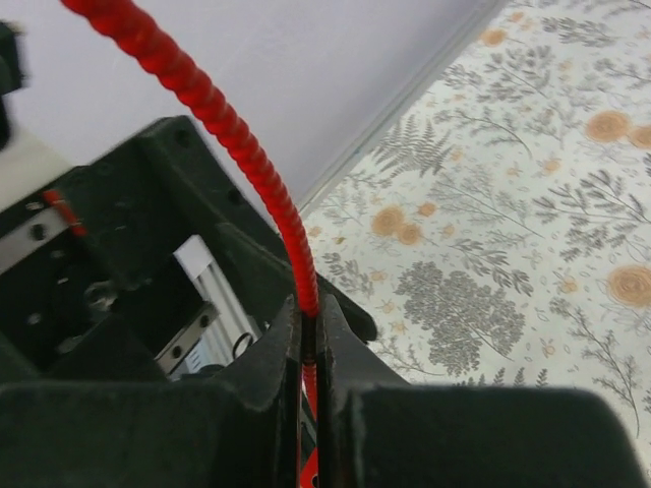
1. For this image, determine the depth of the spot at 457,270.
The depth is 19.9 inches.
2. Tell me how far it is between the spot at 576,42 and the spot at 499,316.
That's roughly 14.1 inches.
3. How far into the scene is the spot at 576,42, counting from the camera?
Roughly 21.5 inches.
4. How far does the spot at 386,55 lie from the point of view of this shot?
About 27.2 inches.
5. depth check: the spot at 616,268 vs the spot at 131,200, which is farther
That would be the spot at 616,268.
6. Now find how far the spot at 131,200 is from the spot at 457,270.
I get 16.0 inches.
